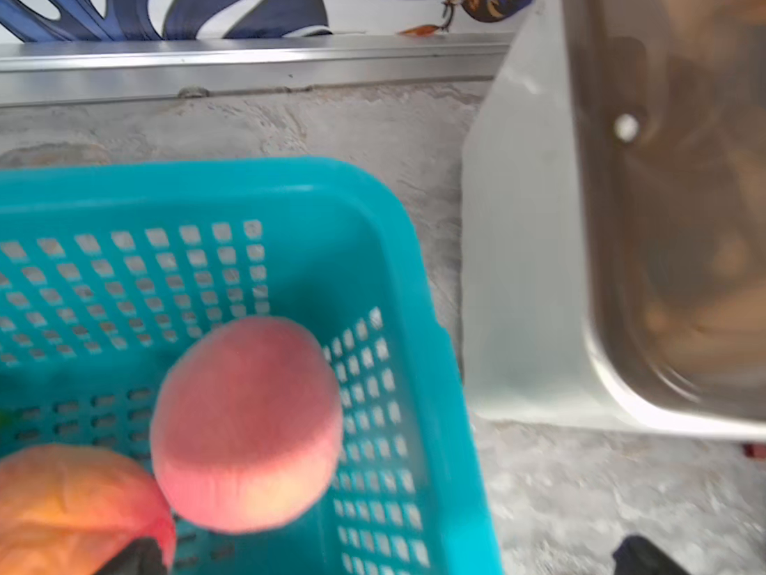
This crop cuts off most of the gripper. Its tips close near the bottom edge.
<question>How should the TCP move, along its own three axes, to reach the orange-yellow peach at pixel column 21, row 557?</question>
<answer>11.0 centimeters to the left, 3.9 centimeters down and 2.9 centimeters forward</answer>
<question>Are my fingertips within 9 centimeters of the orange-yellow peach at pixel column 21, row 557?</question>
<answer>no</answer>
